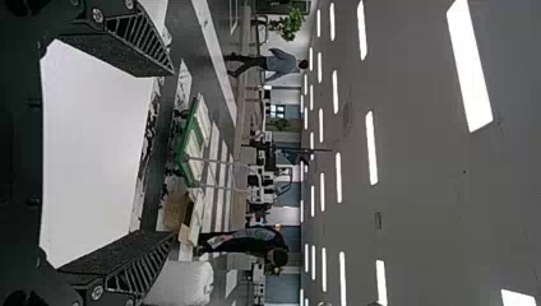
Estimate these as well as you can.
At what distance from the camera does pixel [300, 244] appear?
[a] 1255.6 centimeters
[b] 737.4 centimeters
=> [a] 1255.6 centimeters
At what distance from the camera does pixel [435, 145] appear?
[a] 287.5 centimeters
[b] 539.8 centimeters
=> [a] 287.5 centimeters
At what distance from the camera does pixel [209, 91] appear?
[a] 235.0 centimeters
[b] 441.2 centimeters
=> [b] 441.2 centimeters
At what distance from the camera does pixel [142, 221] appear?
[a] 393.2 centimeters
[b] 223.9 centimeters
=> [b] 223.9 centimeters
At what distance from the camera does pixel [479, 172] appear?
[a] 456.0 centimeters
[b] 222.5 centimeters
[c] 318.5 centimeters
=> [b] 222.5 centimeters
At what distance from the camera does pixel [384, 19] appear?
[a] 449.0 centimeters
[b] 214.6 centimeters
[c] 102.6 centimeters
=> [a] 449.0 centimeters
